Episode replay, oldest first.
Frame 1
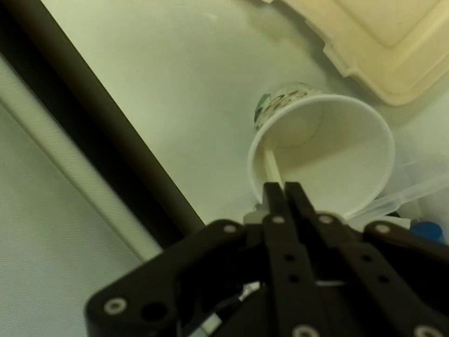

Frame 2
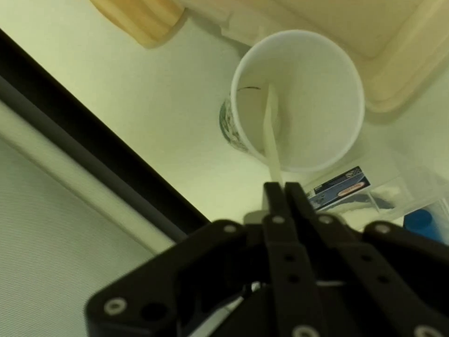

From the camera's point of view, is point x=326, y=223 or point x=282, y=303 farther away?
Point x=326, y=223 is the farther one.
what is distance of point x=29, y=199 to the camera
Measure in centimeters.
Point x=29, y=199 sits about 31.1 cm away.
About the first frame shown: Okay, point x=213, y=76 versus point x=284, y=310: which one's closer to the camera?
Point x=284, y=310 is closer to the camera.
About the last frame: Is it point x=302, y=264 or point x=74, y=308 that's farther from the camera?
Point x=74, y=308 is more distant.
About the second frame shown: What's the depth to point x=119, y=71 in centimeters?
The depth is 30.6 cm.
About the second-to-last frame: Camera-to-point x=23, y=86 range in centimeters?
I'd estimate 31.9 cm.
